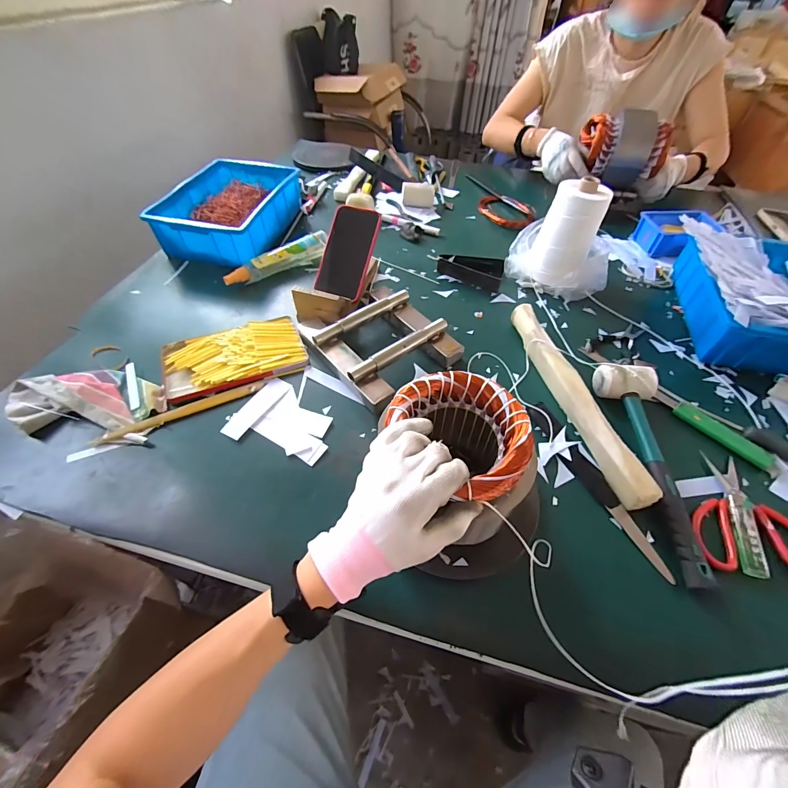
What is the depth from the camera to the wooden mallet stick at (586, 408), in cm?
51.7
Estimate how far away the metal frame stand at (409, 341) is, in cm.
56.0
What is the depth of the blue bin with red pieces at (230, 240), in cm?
76.8
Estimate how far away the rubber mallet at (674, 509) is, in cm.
44.6
